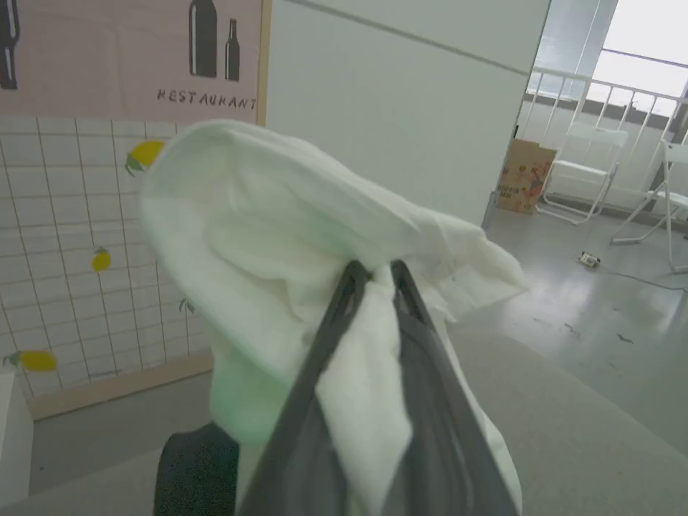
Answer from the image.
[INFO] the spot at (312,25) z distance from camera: 0.81 m
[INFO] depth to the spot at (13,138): 0.50 m
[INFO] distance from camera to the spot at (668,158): 2.17 m
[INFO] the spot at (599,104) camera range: 3.07 m
